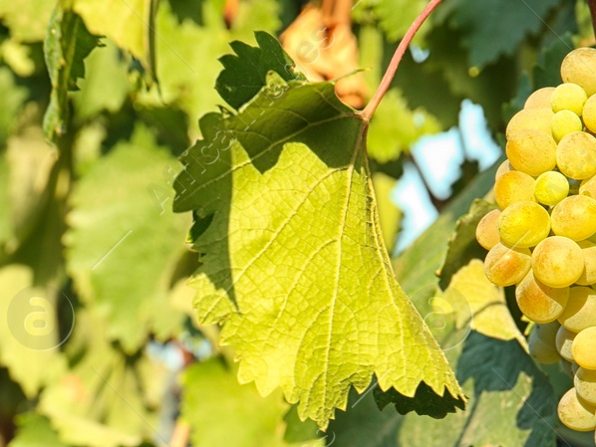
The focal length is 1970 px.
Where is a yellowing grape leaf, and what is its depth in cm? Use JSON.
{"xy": [304, 256], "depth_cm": 61.7}
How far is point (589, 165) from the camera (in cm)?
57.7
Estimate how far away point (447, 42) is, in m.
0.912
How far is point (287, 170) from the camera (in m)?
0.617
